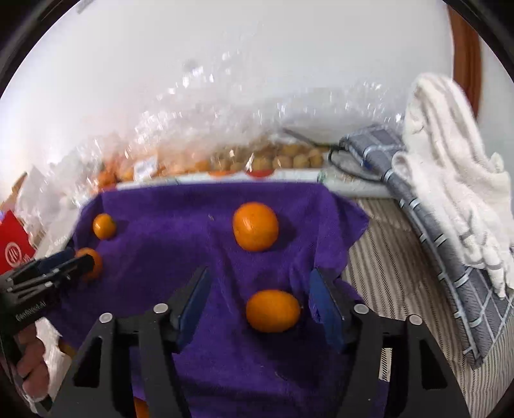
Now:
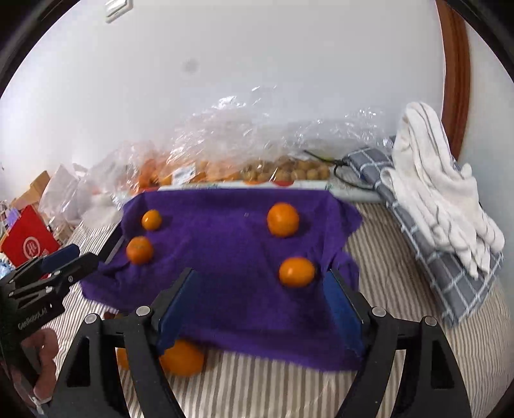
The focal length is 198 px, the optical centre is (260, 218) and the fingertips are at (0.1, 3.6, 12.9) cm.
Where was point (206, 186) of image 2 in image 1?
[165, 181]
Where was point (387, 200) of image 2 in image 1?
[402, 197]
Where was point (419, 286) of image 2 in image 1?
[441, 316]
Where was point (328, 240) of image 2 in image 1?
[321, 253]
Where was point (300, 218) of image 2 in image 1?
[281, 224]
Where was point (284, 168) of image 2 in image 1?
[263, 155]
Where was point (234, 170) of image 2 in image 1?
[201, 159]
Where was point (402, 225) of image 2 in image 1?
[423, 233]
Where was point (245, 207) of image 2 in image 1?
[210, 208]
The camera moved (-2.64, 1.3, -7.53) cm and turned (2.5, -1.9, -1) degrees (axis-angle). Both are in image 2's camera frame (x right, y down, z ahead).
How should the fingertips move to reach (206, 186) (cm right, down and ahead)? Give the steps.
Match in image 1: (165, 181)
Lens distortion: too large to triangulate
Depth by eye ≈ 30.9 cm
Right of the camera ≈ -8.7 cm
Down from the camera ≈ -5.2 cm
Offset = (right, down, depth) - fingertips = (-8.7, -5.2, 30.9) - (0.1, 3.6, 12.9) = (-8.8, -8.8, 18.0) cm
Between the fingers? no
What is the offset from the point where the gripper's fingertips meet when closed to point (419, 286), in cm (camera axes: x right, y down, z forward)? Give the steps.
Match in image 1: (441, 316)
Lens distortion: too large to triangulate
Depth by eye ≈ 17.4 cm
Right of the camera ≈ 19.5 cm
Down from the camera ≈ 8.3 cm
Offset = (right, down, depth) - fingertips = (19.5, 8.3, 17.4) - (0.1, 3.6, 12.9) = (19.4, 4.7, 4.5) cm
Between the fingers? no
